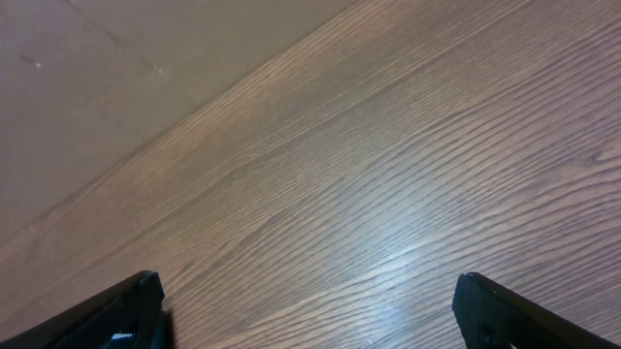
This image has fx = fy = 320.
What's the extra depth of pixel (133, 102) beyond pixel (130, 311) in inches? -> 16.9
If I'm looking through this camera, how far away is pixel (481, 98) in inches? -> 15.2
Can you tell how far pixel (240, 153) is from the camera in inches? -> 19.8
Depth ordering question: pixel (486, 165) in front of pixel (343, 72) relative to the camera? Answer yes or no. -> yes
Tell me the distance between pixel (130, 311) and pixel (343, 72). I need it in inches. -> 17.7
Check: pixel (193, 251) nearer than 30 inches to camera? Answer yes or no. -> yes
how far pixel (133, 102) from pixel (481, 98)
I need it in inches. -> 20.3
